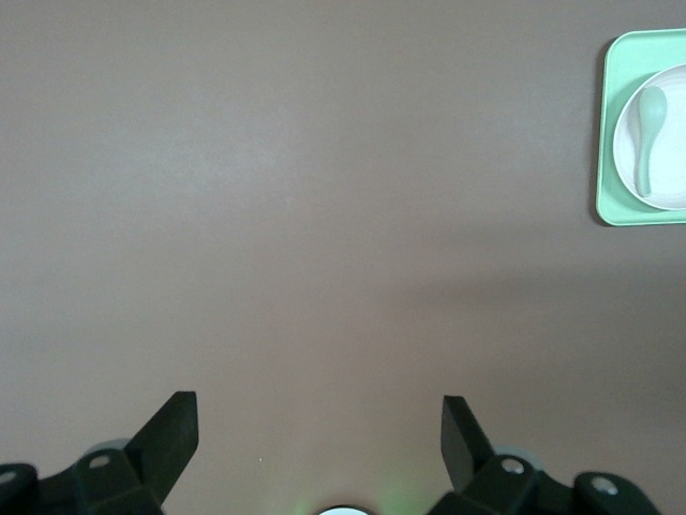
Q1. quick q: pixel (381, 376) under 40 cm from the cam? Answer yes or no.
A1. No.

